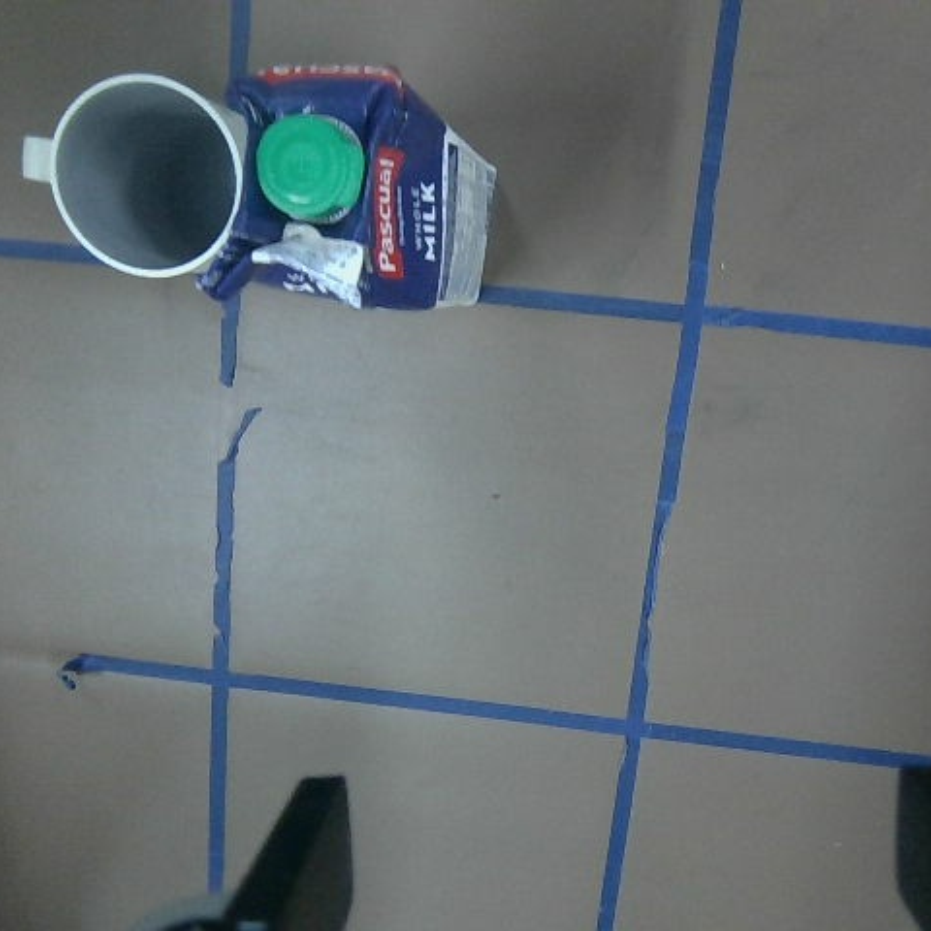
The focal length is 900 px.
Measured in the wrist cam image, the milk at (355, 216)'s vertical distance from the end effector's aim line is 12 centimeters up.
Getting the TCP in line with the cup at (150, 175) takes 21 centimeters left and 17 centimeters up.
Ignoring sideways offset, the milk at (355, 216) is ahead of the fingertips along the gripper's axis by 13 centimeters.
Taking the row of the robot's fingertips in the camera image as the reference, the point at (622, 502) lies above it.
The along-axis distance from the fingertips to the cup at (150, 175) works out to 31 centimeters.
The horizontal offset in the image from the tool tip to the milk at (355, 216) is 7 centimeters left.
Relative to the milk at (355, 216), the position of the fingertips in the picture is lower.
